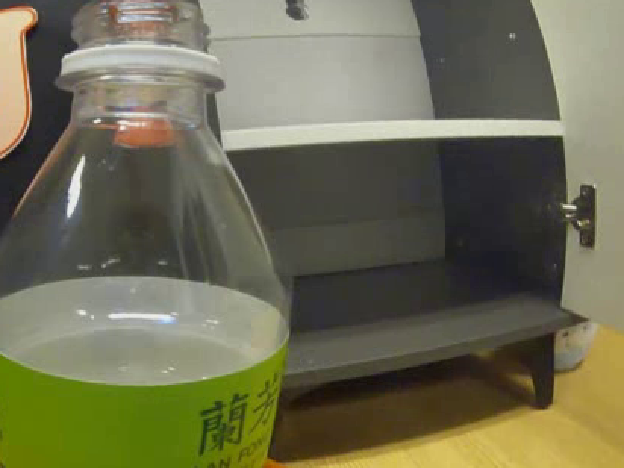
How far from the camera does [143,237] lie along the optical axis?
8.2 cm

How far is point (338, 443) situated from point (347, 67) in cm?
54.4

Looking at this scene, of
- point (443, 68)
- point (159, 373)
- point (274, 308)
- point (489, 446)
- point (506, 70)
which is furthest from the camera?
point (443, 68)

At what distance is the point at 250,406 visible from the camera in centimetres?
8.7

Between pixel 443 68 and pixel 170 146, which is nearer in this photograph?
pixel 170 146

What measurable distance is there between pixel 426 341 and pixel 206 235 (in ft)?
1.21

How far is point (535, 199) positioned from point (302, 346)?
33.2cm

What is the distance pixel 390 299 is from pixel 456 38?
0.40 metres

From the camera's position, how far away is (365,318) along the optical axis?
47.5cm

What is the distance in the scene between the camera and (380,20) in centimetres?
67.5

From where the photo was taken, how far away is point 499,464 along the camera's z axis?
39.1 centimetres

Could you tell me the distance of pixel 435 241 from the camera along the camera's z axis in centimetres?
72.6

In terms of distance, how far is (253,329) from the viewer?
0.09 m

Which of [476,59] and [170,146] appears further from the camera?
[476,59]

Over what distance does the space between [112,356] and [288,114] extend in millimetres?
612

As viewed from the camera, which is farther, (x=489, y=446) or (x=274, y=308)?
(x=489, y=446)

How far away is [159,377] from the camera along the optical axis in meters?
0.07

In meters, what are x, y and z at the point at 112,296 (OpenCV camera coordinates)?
(-0.033, 0.012, 0.076)

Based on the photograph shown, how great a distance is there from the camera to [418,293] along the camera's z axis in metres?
0.55

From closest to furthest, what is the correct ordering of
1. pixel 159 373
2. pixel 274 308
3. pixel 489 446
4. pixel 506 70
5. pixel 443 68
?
pixel 159 373, pixel 274 308, pixel 489 446, pixel 506 70, pixel 443 68

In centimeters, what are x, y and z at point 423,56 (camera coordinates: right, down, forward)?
(19.3, -30.0, 70.0)

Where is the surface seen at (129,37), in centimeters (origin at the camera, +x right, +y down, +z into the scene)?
(-3.5, -4.8, 9.0)
